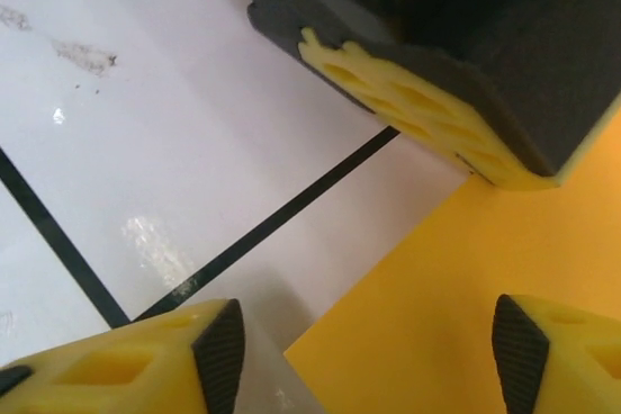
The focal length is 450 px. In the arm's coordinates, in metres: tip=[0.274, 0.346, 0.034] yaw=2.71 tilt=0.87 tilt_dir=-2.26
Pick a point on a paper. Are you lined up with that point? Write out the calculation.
Paper: pixel (534, 243)
Going straight down, the gripper lands at: (342, 323)
Offset right in the image: about 0.059 m
Offset up in the image: about 0.022 m
Image right, in the arm's axes = (cos(yaw), sin(yaw)) = (cos(2.71), sin(2.71)) = (-0.908, 0.418)
Image up, in the arm's axes = (-sin(yaw), cos(yaw)) = (-0.418, -0.908)
Move = offset right * image right + offset up * image up = 0.059 * (-0.908, 0.418) + 0.022 * (-0.418, -0.908) = (-0.063, 0.005) m
Target = tip + move = (0.274, 0.346) + (-0.063, 0.005) = (0.211, 0.351) m
Length of the move = sqrt((-0.063)^2 + 0.005^2) = 0.063 m
Lined up (within 0.02 m)? 0.063 >= 0.02, so no
